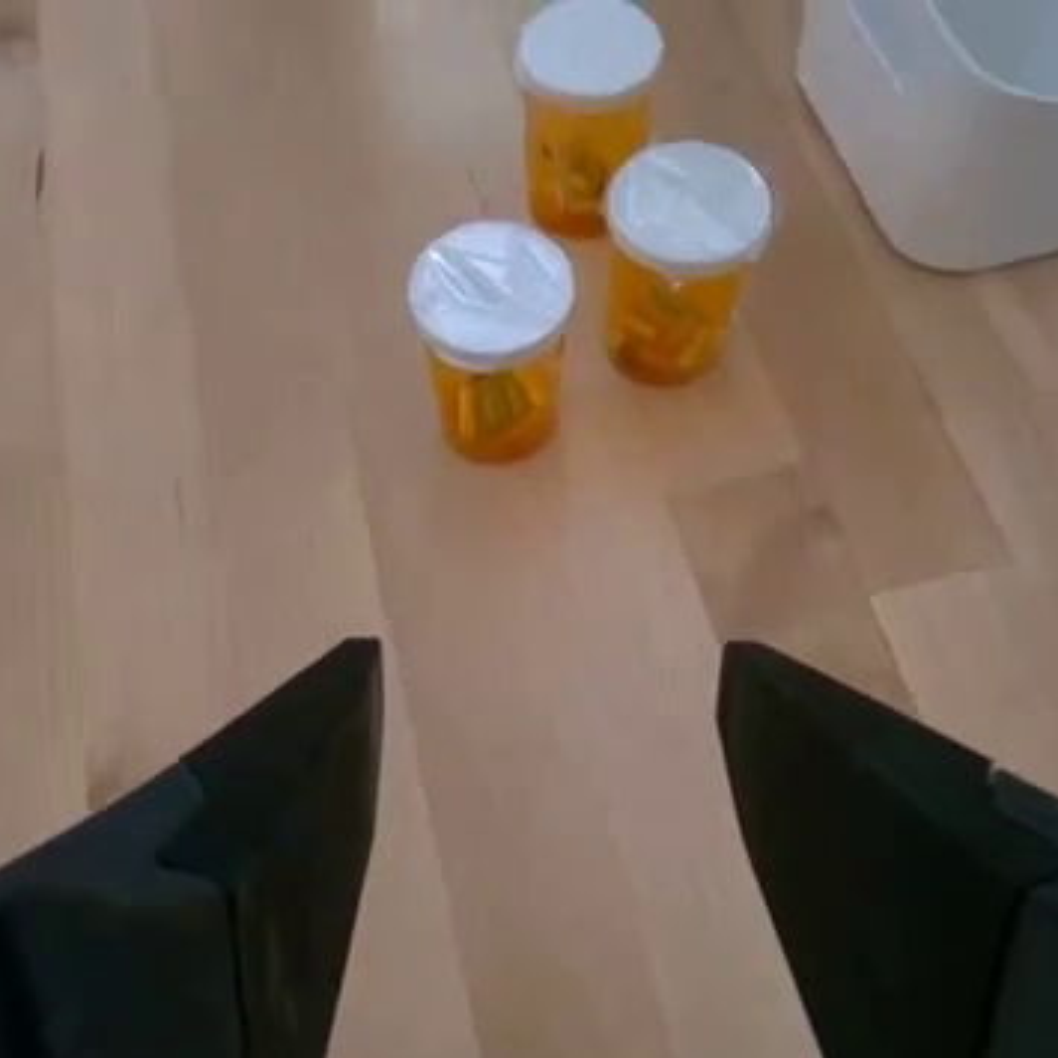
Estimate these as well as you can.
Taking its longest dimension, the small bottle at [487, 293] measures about three inches.
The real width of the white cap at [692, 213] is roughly two inches.
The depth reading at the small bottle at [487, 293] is ten inches.
